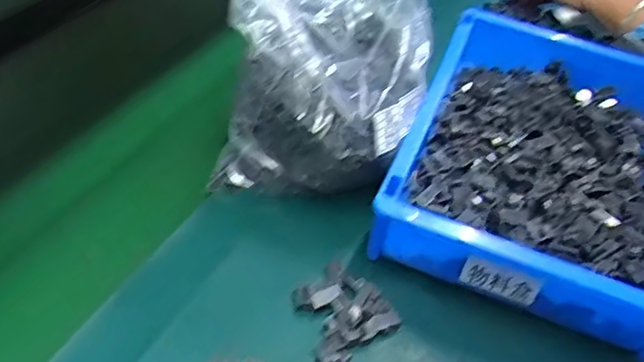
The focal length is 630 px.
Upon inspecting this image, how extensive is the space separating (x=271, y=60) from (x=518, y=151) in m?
0.22

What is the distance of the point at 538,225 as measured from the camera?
471 mm

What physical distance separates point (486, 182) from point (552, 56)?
0.635 feet

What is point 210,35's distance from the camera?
0.57 meters

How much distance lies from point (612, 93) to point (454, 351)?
33.2 centimetres

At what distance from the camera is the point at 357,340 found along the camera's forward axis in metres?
0.41

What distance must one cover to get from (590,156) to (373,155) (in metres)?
0.22

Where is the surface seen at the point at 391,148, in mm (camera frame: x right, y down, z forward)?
(50, -23, 454)

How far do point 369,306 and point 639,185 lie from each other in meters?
0.26

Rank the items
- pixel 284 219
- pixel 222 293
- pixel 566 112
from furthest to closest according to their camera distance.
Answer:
pixel 566 112
pixel 284 219
pixel 222 293

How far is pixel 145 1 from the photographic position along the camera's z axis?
588 mm

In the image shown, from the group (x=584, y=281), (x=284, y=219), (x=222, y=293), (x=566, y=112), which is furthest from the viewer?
(x=566, y=112)

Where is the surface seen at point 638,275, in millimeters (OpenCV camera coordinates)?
(217, 65, 438)

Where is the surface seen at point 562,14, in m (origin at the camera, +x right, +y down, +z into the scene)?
(0.295, -0.204, 0.778)

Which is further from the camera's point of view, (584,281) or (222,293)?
(222,293)

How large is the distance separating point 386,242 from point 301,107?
11.3cm

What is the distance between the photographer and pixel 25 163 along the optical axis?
59.9 centimetres

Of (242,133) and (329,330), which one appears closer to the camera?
(329,330)

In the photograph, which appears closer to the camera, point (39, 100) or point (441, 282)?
point (441, 282)

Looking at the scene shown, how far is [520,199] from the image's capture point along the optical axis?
0.49m

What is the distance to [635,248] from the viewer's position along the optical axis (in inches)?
18.24

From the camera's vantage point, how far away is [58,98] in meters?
0.60

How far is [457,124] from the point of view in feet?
1.81
